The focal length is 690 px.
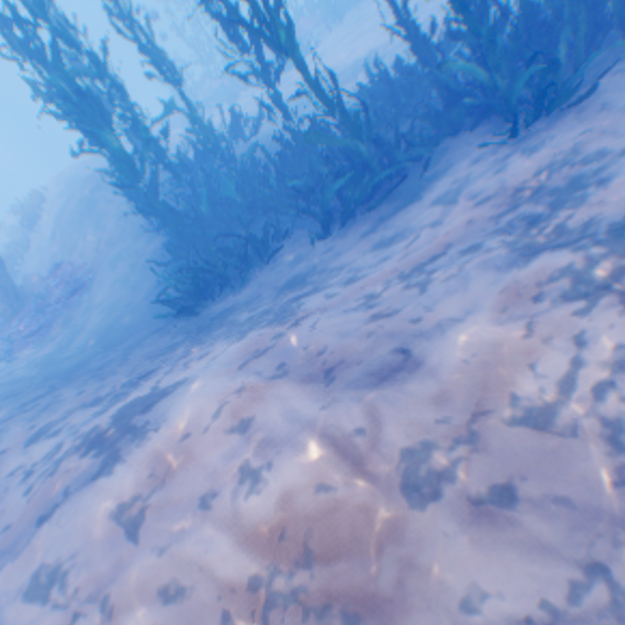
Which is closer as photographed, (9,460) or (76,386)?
(9,460)

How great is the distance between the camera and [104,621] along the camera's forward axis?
14.8 ft

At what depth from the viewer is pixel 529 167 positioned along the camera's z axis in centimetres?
797

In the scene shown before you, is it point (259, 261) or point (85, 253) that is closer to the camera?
point (259, 261)

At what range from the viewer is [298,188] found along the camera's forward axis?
1077 cm

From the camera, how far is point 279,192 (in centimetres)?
1183

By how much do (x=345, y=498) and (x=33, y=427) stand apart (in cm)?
526

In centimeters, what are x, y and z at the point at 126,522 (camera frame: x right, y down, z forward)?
(-142, 160, 499)

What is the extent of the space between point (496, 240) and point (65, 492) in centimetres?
445

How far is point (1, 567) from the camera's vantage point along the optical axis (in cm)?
548

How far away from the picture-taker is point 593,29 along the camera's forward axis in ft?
29.1

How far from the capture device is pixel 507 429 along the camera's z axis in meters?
4.35

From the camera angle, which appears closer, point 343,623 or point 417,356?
point 343,623

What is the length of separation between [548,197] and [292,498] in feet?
13.6

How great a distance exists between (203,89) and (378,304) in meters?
32.2

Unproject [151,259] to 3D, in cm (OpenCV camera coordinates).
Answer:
(-326, -98, 1395)

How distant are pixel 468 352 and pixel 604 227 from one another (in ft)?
5.40

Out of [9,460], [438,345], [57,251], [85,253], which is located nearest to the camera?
[438,345]

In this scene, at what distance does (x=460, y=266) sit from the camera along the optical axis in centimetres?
609

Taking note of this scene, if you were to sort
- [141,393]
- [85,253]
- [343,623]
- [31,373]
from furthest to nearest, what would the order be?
[85,253] → [31,373] → [141,393] → [343,623]

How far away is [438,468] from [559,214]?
3106mm

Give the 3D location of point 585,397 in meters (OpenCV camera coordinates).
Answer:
(1.70, 0.56, 4.38)

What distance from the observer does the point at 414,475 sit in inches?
171
